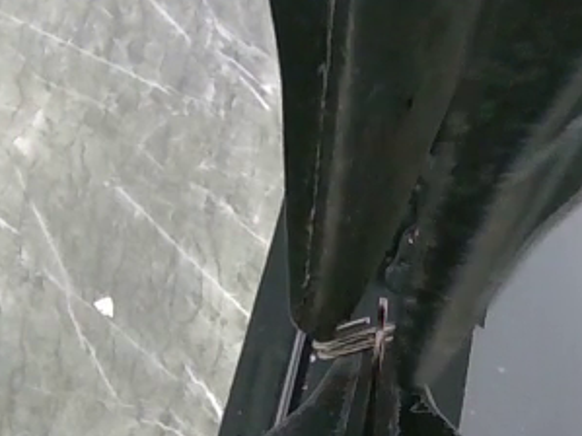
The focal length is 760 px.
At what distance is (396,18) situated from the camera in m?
0.092

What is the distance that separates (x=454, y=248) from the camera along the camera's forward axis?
92 mm

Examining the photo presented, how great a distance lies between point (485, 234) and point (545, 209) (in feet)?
0.091

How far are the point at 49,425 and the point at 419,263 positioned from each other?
0.942 ft

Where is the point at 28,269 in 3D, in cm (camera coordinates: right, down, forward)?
(-11.4, 2.3, 35.6)

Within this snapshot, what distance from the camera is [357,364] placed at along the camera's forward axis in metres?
0.125

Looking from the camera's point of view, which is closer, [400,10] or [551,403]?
[400,10]

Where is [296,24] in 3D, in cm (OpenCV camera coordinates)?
(0.1, -2.3, 9.4)

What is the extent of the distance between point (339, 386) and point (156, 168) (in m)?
0.296

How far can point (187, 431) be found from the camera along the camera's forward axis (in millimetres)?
375

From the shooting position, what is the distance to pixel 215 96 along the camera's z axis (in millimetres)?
427

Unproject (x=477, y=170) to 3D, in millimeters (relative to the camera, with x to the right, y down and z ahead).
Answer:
(21, -5, 85)

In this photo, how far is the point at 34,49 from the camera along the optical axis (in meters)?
0.381

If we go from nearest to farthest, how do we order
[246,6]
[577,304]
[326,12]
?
[326,12], [246,6], [577,304]

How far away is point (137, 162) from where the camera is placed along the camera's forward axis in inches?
15.54

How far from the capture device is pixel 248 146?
431 mm

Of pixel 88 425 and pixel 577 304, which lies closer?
pixel 88 425

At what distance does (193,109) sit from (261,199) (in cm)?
5.9

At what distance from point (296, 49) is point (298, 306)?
39 mm

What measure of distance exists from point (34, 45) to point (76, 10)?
30 mm

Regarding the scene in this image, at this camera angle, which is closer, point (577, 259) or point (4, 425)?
point (4, 425)

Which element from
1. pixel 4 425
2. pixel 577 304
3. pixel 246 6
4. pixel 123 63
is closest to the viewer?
pixel 4 425

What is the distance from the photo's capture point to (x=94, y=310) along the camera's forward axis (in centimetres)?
36.6
